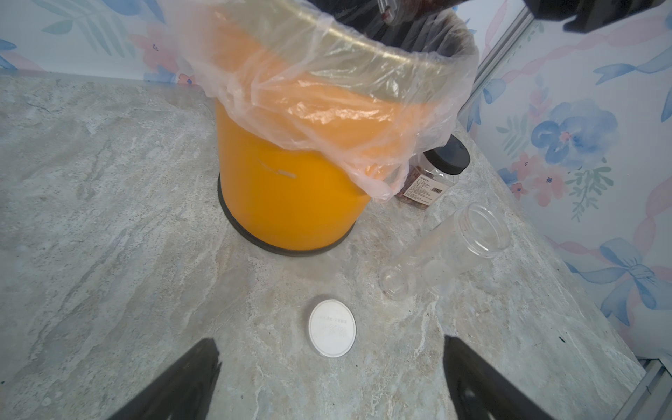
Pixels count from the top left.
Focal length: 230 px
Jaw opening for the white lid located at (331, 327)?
6.1 cm
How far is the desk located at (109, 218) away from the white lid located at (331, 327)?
30.1 cm
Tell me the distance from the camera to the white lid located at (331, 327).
29.2 cm
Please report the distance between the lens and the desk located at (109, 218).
28.7 cm
